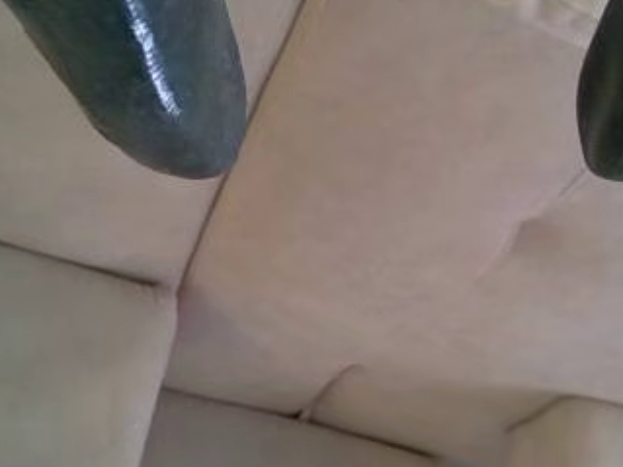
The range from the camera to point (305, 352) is 97 centimeters.
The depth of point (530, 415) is 101 centimeters.
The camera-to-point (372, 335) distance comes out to 93 centimeters.
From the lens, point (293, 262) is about 88 centimeters away.
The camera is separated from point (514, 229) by 79 centimeters.
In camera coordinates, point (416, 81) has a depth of 65 centimeters.
